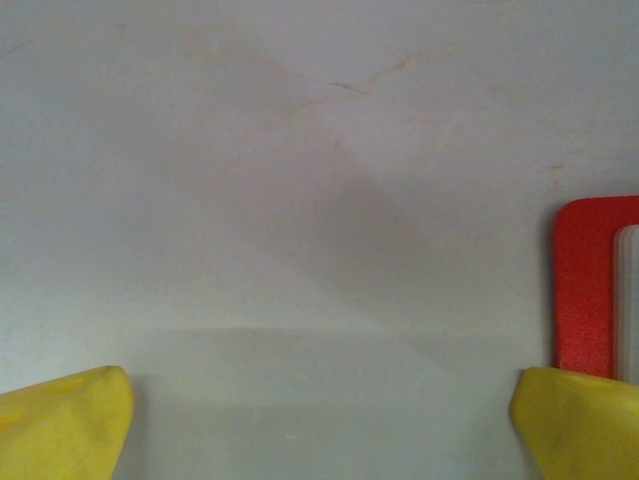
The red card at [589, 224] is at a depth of 8.6 cm.
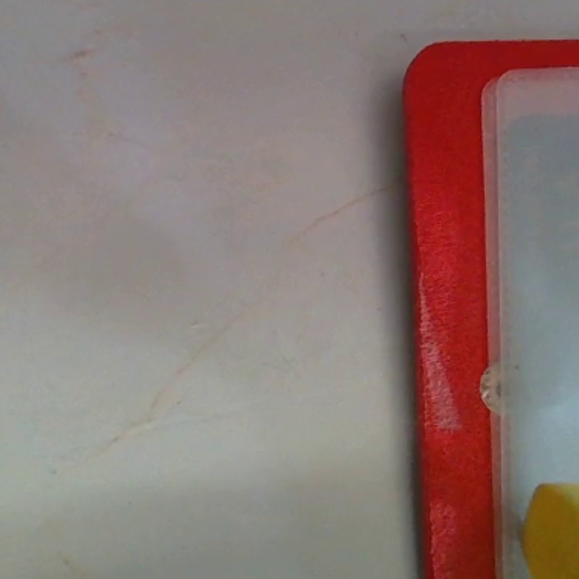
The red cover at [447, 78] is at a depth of 9.5 cm.
